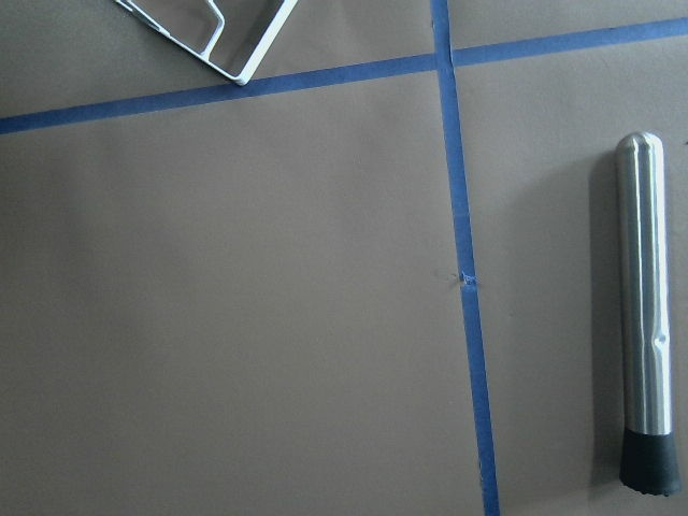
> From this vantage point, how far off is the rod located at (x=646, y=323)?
284 millimetres
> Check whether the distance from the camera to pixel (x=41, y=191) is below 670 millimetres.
Yes
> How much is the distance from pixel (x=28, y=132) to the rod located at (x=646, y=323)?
393 millimetres
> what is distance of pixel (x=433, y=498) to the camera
321 millimetres
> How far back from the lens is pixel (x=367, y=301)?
313 millimetres
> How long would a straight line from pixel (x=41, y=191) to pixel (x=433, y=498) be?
320 millimetres
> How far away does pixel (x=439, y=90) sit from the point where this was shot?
300 millimetres
